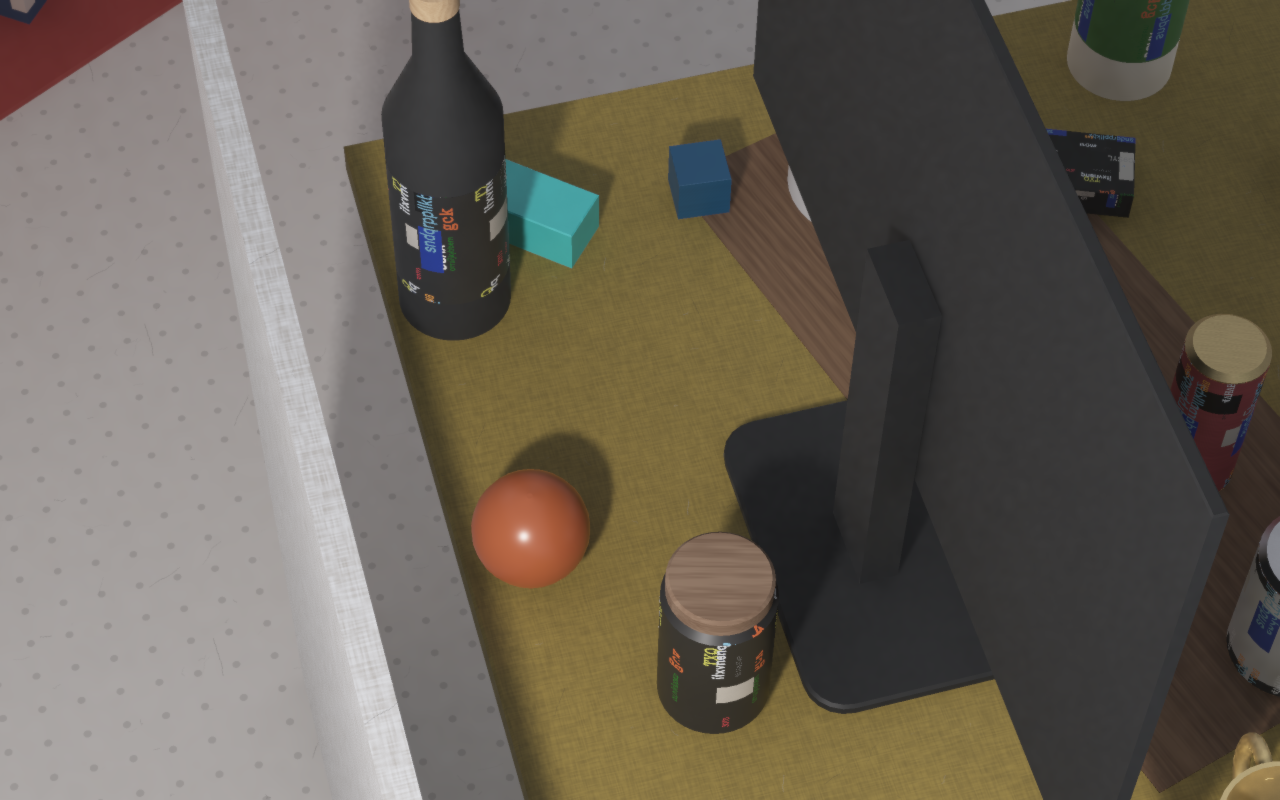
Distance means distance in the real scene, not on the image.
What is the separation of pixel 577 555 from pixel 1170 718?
37.6cm

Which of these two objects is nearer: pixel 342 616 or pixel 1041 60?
pixel 342 616

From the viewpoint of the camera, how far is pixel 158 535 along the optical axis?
2.602m

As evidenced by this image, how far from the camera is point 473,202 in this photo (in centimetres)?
172.0

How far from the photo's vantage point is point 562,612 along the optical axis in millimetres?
1710

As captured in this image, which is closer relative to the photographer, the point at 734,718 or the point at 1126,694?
the point at 1126,694

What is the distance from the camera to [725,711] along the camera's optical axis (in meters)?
1.633

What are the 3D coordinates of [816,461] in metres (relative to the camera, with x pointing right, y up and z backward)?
(0.114, -0.040, -1.765)

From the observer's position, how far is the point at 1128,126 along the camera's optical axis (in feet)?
6.390

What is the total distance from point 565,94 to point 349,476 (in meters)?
0.533

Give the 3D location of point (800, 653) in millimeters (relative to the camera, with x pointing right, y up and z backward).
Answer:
(99, -156, -1682)

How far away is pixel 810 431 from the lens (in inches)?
70.02

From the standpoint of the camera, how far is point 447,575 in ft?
8.464

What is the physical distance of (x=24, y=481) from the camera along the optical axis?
2635 mm

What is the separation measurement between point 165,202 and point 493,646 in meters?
1.263

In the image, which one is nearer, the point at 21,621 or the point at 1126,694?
the point at 1126,694

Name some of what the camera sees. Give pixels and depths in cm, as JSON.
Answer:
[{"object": "can", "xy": [1221, 387], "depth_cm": 166.2}, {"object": "cube", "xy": [699, 179], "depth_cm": 186.6}]

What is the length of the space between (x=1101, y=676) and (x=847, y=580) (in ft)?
1.203
